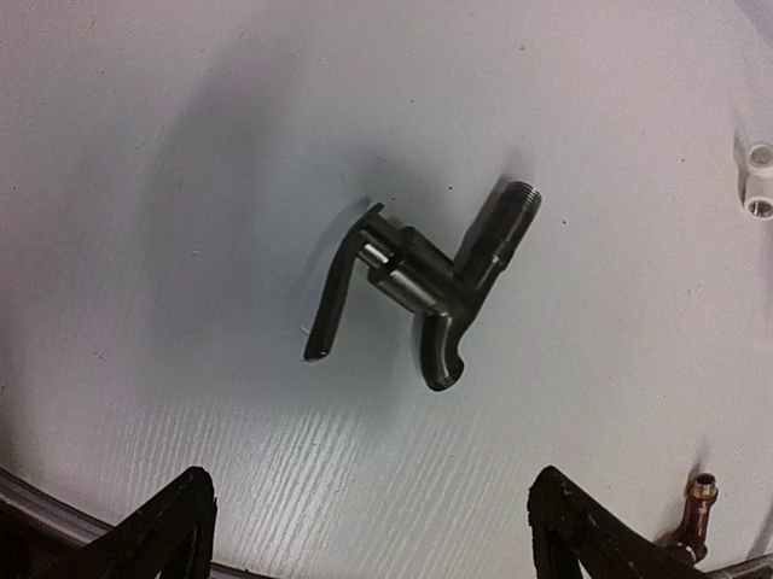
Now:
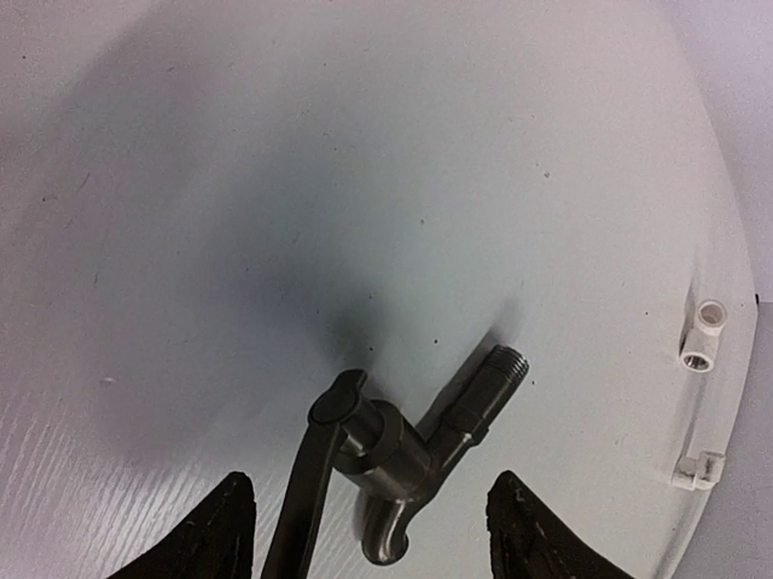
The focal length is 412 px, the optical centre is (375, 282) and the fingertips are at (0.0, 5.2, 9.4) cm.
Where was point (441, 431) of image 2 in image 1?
[470, 258]
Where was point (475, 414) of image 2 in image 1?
[497, 237]
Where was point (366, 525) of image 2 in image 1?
[420, 349]
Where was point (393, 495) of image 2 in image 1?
[428, 305]
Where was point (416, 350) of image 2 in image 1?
[434, 196]
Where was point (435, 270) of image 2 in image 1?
[434, 132]
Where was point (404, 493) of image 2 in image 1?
[433, 301]
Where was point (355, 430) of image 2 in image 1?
[378, 244]
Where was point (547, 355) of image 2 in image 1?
[572, 196]
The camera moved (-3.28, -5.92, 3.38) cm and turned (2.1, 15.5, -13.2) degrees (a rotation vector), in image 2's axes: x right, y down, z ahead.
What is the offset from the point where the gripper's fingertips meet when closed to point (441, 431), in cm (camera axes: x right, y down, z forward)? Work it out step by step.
Match in image 1: (470, 258)
Lens distortion: small
Without the rotation = (470, 258) rotated by (-2.1, -15.5, 13.2) degrees = (359, 283)
Shift in y = 283 − 431 = -148 px
Pixels from centre = 283 − 282 = 1 px
Depth = (focal length × move down − pixels from centre × move ahead) ÷ shift = (412 × (-5.92) − 1 × 3.38) ÷ (-148) = (-2439.04 − 3.38) ÷ (-148) = -2442.42 ÷ (-148) = 16.5 cm
Right of the camera ≈ 2.8 cm
Down from the camera ≈ 6.3 cm
From the fingertips = (right, down, depth) − fingertips = (2.8, 6.3, 16.5) − (0.0, 5.2, 9.4) = (2.8, 1.1, 7.1) cm
Between the fingers? no
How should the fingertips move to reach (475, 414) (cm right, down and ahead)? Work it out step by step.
Match in image 1: (497, 237)
Lens distortion: small
Without the rotation = (497, 237) rotated by (-2.1, -15.5, 13.2) degrees = (388, 269)
Shift in y = 269 − 414 = -145 px
Pixels from centre = 269 − 282 = -13 px
Depth = (focal length × move down − pixels from centre × move ahead) ÷ shift = (412 × (-5.92) − (-13) × 3.38) ÷ (-145) = (-2439.04 − (-43.94)) ÷ (-145) = -2395.1 ÷ (-145) = 16.5 cm
Right of the camera ≈ 4.2 cm
Down from the camera ≈ 5.6 cm
From the fingertips = (right, down, depth) − fingertips = (4.2, 5.6, 16.5) − (0.0, 5.2, 9.4) = (4.2, 0.4, 7.1) cm
Between the fingers? no
